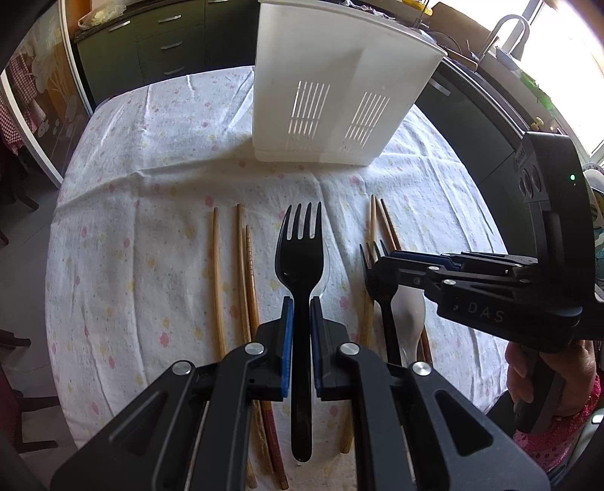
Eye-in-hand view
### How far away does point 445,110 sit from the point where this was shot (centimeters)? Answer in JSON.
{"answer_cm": 48.6}

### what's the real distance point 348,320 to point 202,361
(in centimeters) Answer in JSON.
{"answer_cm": 11.6}

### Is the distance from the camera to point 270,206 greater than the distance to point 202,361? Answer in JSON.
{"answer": true}

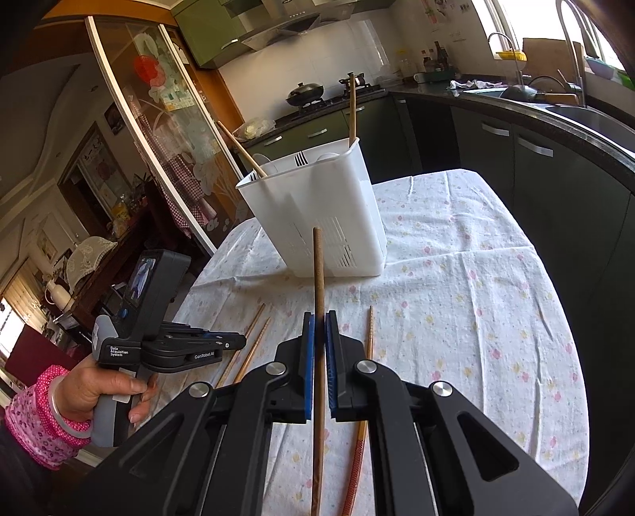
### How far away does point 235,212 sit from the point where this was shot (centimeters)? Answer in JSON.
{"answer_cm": 158.8}

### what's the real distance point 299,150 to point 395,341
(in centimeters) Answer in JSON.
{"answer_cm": 177.3}

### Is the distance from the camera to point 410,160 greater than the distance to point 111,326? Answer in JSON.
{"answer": true}

